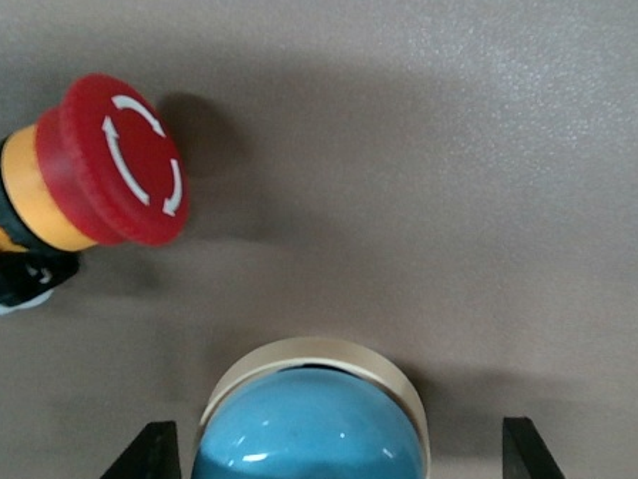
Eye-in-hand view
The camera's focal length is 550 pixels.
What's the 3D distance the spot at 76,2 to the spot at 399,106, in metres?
0.08 m

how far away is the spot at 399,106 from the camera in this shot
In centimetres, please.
13 cm

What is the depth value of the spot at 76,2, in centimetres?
13 cm

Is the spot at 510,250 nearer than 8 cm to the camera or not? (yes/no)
no

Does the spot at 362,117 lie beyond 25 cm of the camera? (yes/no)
no

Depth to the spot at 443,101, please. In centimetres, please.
13 cm

